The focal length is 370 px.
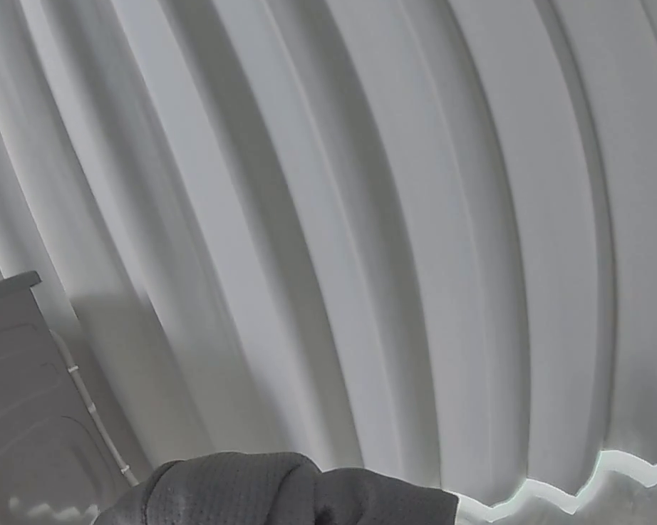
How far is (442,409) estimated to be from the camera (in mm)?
770

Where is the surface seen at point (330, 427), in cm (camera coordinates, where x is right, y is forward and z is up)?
(1.7, 75.4, -34.9)

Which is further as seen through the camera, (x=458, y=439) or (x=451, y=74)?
(x=458, y=439)

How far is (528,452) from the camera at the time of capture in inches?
30.41

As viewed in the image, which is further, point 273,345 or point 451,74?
point 273,345

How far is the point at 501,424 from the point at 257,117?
30.13 inches

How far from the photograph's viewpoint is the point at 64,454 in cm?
48.1

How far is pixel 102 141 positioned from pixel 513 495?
1.205 m

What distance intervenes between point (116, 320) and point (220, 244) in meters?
0.318

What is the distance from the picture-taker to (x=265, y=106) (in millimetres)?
673

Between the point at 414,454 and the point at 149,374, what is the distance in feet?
2.114

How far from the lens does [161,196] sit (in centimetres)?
71.6

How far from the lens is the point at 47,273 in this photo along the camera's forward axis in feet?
2.388

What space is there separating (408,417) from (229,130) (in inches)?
25.40

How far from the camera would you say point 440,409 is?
30.33 inches

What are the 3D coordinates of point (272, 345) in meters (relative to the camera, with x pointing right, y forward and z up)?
(-0.110, 0.733, -0.165)

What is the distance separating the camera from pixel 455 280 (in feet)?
2.285

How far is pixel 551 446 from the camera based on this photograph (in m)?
0.741

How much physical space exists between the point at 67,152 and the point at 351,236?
0.664 metres

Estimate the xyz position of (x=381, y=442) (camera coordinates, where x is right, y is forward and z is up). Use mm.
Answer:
(131, 754, -380)
